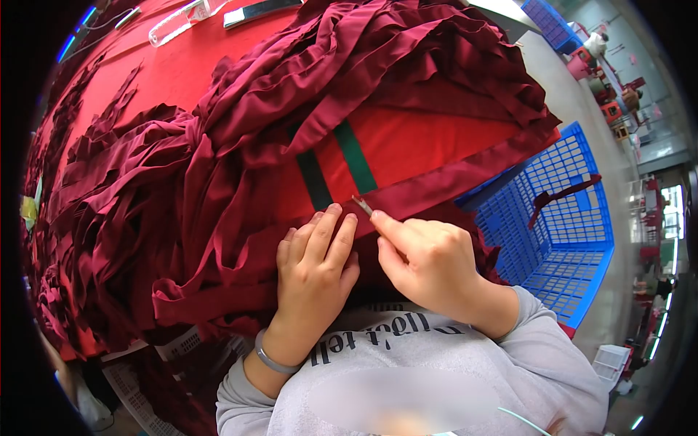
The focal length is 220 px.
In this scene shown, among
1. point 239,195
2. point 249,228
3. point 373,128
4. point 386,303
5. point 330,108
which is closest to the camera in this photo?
point 239,195

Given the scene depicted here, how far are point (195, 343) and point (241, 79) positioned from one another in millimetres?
797

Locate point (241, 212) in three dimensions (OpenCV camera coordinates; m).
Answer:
(-0.121, -0.010, 0.198)

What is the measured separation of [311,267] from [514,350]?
259mm

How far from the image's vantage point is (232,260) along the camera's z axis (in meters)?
0.20

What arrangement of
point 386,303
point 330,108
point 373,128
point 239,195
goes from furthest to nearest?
1. point 386,303
2. point 373,128
3. point 330,108
4. point 239,195

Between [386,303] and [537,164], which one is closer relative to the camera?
[386,303]

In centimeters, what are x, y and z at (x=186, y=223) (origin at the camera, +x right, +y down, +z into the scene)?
(-17.5, 0.1, 17.0)

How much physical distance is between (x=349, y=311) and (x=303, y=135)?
0.24 meters

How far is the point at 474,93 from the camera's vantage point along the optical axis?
286mm

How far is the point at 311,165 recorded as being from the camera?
24.6 centimetres

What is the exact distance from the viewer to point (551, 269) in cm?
98.4

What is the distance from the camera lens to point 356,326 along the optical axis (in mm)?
285

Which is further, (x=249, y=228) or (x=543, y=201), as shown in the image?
(x=543, y=201)

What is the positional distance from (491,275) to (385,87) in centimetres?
98.4

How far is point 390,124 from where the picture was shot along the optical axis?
0.27 m

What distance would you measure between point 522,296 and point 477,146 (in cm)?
22.6

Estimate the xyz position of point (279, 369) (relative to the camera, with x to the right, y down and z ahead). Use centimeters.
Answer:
(-9.7, 16.9, 20.5)

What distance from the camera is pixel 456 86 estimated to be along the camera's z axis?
0.28m

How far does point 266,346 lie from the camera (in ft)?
0.69

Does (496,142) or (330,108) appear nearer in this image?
(330,108)

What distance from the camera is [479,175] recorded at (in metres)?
0.27

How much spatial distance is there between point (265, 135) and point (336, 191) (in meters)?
0.10
